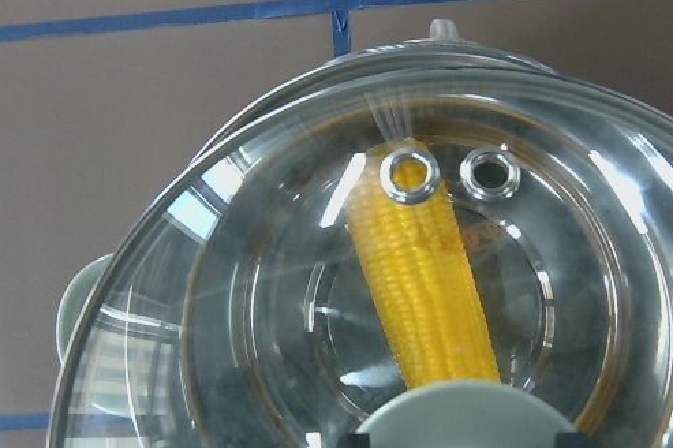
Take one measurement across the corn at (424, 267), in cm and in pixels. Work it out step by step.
Real size ≈ 4.0 cm
Endpoints: (369, 285), (466, 254)
Apparent size = √((466 - 369)² + (285 - 254)²) = 102 px
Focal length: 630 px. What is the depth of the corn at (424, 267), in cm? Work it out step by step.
Depth = focal length × real size / apparent size = 630 × 4.0 / 102 = 24.7 cm
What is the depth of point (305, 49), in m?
0.377
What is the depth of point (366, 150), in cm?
22.9
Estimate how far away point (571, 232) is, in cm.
25.2
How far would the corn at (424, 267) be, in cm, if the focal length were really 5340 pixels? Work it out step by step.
Depth = focal length × real size / apparent size = 5340 × 4.0 / 102 = 209.4 cm
